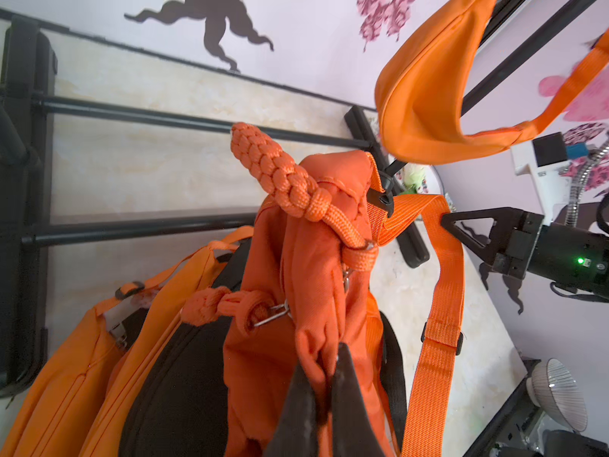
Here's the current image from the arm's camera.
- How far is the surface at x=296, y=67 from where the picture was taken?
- 58.7 cm.
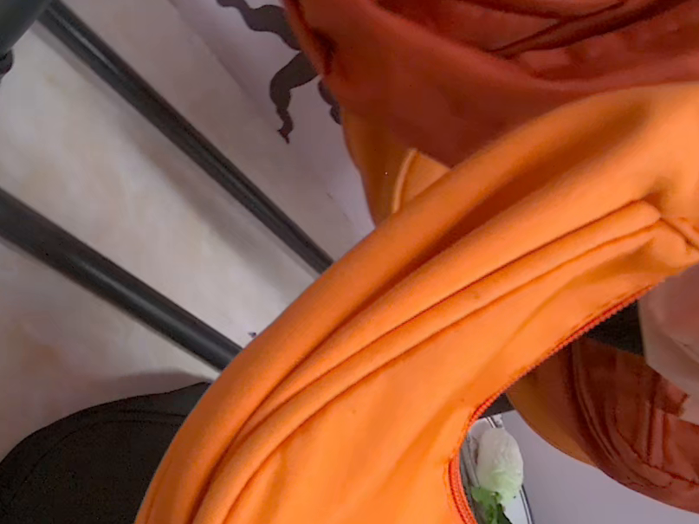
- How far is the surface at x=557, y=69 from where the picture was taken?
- 19.5 cm.
